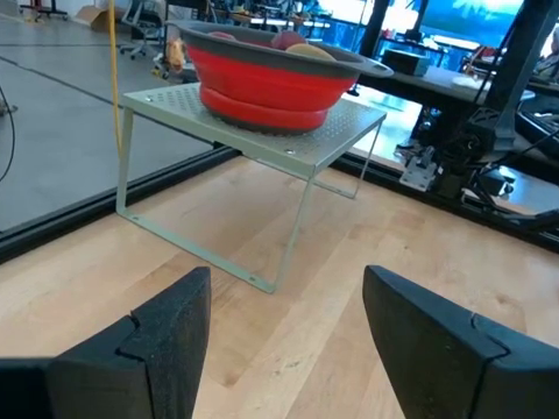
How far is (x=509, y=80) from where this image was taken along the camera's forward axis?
614 millimetres

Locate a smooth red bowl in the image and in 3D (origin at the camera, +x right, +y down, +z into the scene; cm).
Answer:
(271, 80), at (-0.7, -11.1, 32.6)

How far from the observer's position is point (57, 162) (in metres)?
2.25

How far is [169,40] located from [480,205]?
15.218 ft

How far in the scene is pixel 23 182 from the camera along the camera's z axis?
1.98m

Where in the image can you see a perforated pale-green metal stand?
(285, 147)

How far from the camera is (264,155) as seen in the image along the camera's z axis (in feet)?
1.14

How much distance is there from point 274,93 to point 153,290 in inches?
8.75

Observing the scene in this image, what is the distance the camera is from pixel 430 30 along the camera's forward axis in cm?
108.0

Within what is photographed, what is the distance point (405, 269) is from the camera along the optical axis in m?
0.50

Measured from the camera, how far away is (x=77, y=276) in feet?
1.17

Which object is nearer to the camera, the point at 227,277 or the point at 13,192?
the point at 227,277

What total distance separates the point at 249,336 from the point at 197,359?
0.27 meters

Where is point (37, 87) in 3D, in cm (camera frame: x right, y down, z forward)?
(-224.2, -113.0, 332.3)

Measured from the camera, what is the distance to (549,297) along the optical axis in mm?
524

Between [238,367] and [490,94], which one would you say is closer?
[238,367]

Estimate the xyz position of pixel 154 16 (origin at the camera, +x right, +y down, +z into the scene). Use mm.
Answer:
(-1599, -2456, 4697)

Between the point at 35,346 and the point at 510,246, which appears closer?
the point at 35,346

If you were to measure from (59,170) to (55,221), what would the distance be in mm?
2092
